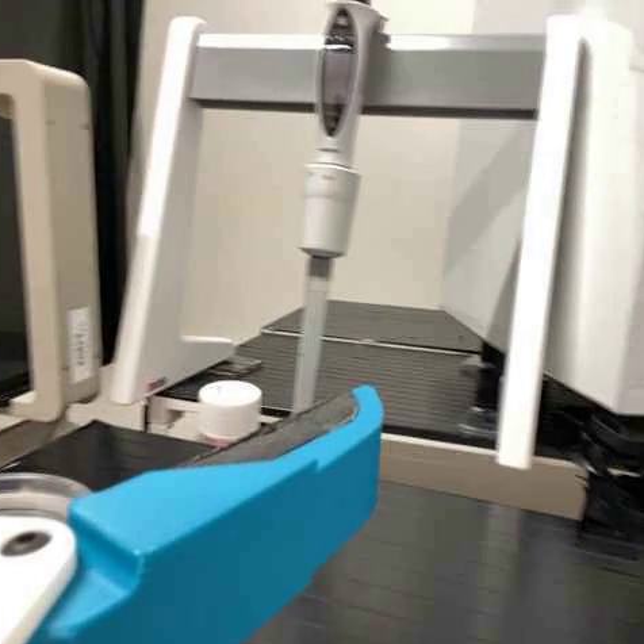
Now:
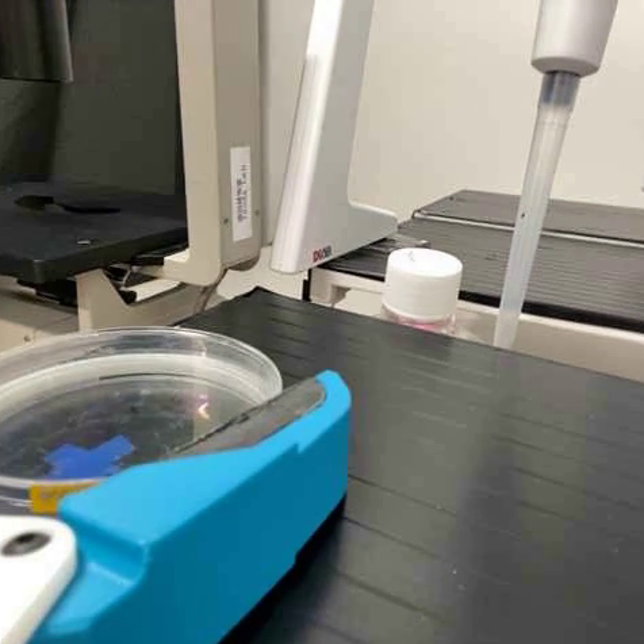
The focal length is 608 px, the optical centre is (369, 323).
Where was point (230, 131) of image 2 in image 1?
[68, 297]
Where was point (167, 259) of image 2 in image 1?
[13, 400]
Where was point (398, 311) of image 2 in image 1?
[211, 434]
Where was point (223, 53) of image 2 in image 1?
[61, 240]
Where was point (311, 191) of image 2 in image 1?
[144, 336]
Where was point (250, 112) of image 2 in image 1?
[88, 280]
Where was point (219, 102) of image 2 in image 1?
[58, 277]
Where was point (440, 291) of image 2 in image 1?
[244, 415]
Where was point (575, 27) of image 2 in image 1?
[322, 226]
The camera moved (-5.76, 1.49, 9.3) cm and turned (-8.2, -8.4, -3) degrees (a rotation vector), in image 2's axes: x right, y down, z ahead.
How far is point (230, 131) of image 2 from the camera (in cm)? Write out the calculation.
Same point in image 1: (68, 297)
Lens distortion: small
Corrected for the turn = (68, 297) rotated by (8.2, 8.4, 3) degrees = (172, 200)
Shift in y = 200 - 131 = 69 px
Pixels from centre = 200 - 323 = -123 px
Depth = (focal length * move down - pixels from centre * move ahead) / shift = (608 * 1.49 - (-123) * 9.3) / 69 = (905.92 - (-1143.9)) / 69 = 2049.82 / 69 = 29.7 cm
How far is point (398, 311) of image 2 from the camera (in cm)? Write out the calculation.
Same point in image 1: (211, 434)
Lens distortion: small
Corrected for the turn = (211, 434) rotated by (8.2, 8.4, 3) degrees = (302, 338)
Shift in x = 302 - 398 = -96 px
Pixels from centre = 302 - 369 = -67 px
Depth = (focal length * move right - pixels from centre * move ahead) / shift = (608 * (-5.76) - (-67) * 9.3) / (-96) = (-3502.08 - (-623.1)) / (-96) = -2878.98 / (-96) = 30.0 cm
